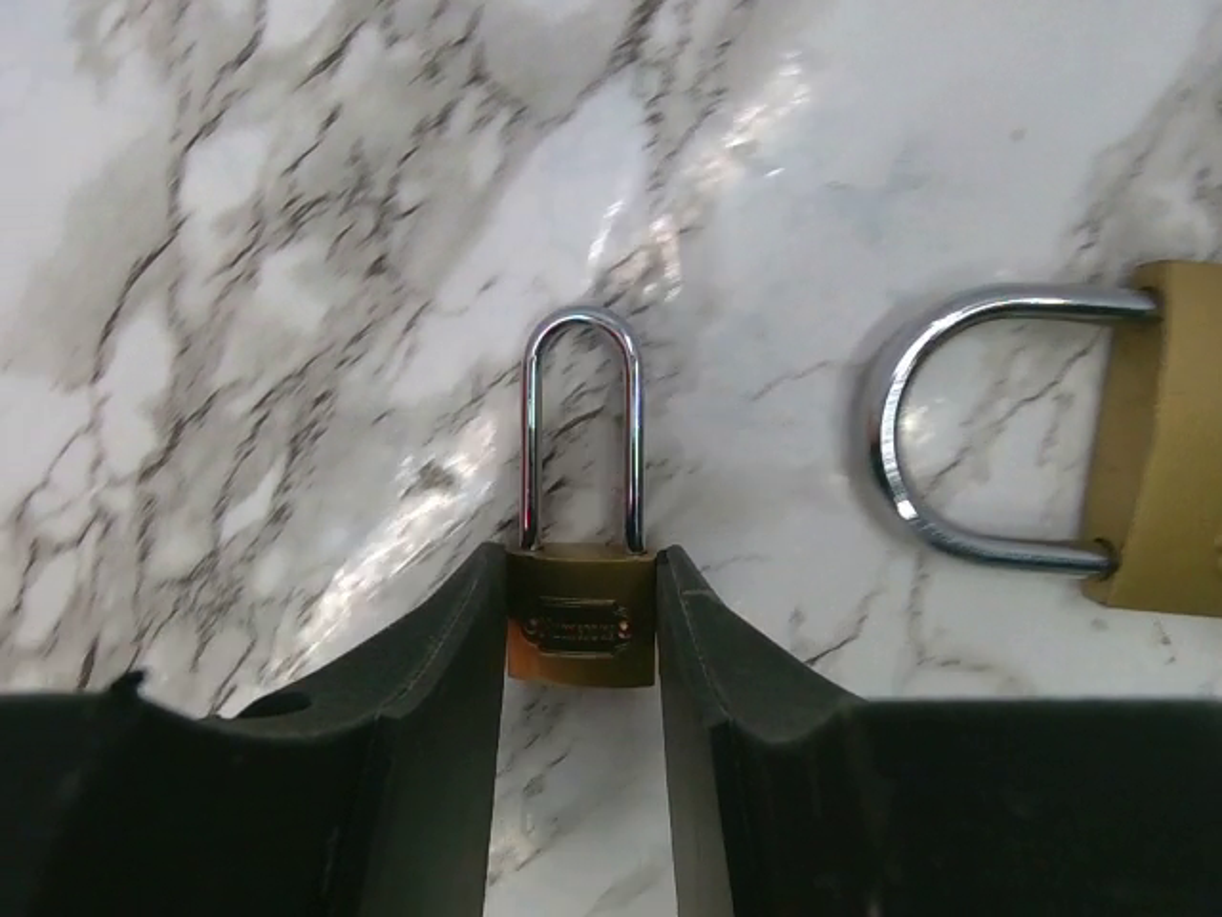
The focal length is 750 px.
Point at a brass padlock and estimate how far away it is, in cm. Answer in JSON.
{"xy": [583, 629], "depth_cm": 14.1}
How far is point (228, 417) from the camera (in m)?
0.151
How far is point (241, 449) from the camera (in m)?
0.152
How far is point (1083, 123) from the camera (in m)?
0.144
